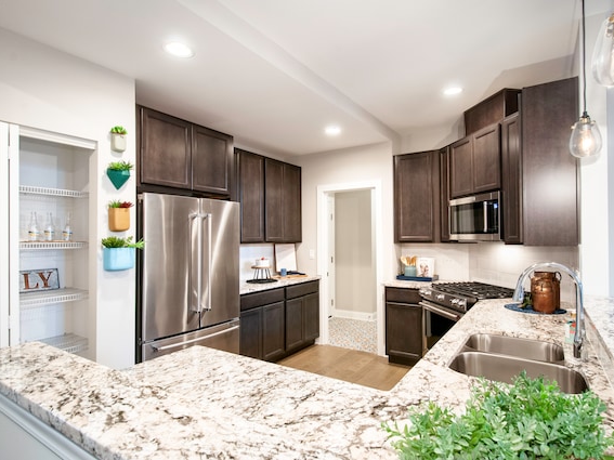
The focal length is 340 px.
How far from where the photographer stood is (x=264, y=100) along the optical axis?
2.83m

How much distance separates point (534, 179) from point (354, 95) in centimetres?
164

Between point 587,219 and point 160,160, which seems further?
point 160,160

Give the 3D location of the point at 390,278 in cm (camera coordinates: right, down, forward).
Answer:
(101, 59, 403)

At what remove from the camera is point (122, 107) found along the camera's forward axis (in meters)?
2.37

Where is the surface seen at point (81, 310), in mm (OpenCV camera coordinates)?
(-1499, 535, 2296)

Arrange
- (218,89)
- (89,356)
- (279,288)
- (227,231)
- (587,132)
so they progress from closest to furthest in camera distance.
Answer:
1. (587,132)
2. (89,356)
3. (218,89)
4. (227,231)
5. (279,288)

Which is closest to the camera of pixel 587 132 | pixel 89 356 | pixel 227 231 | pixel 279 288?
pixel 587 132

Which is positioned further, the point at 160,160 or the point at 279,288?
the point at 279,288

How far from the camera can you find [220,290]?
9.88ft

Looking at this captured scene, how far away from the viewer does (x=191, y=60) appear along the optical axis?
2.19 m

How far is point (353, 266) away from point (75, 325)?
4317mm

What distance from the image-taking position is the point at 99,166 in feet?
7.36

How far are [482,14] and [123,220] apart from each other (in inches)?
100

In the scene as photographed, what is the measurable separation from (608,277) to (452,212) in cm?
158

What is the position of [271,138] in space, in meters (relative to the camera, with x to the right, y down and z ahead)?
(-0.42, -1.09, 3.98)

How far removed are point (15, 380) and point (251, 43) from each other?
6.48 feet

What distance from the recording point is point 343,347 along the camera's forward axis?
438cm

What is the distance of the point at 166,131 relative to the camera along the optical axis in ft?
9.22

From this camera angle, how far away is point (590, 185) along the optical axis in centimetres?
200

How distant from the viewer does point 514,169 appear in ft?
8.24

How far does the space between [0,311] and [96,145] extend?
1.10m

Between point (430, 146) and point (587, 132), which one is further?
point (430, 146)
